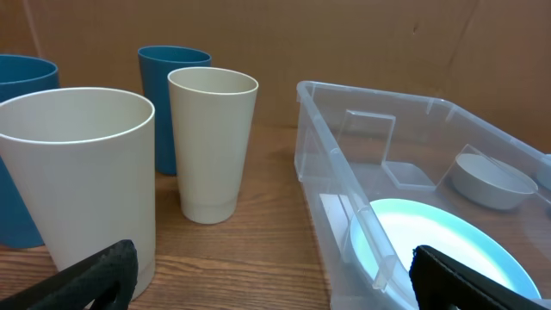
Measured from the camera, the farther of the white bowl @ 491,182 and the dark blue cup @ 21,84 is the white bowl.
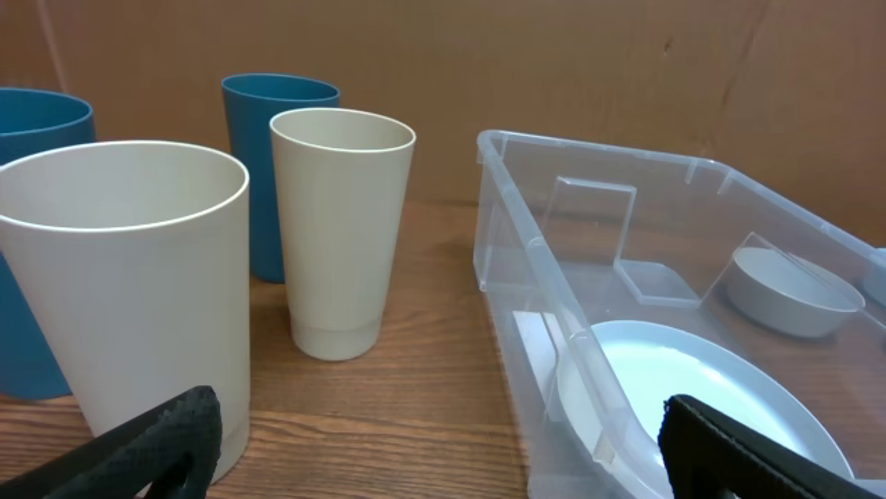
Measured from the camera, the farther of the white bowl @ 798,300 and the dark blue plastic cup @ 44,117 is the white bowl.
